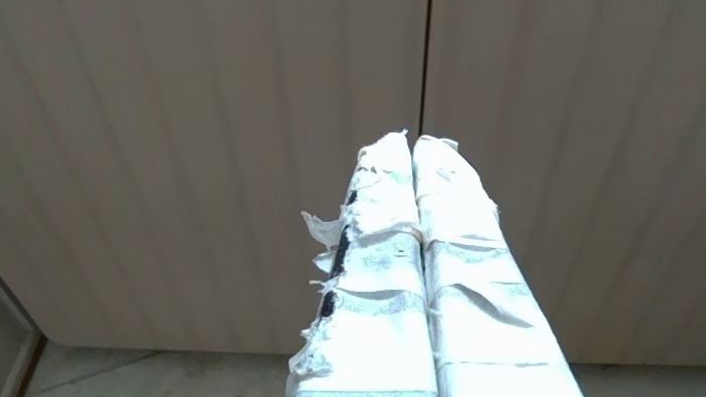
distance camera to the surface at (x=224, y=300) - 67 centimetres
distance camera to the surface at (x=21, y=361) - 78 centimetres
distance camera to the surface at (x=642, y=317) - 66 centimetres
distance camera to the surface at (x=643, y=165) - 49 centimetres
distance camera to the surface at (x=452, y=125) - 47 centimetres
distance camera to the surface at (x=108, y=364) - 80 centimetres
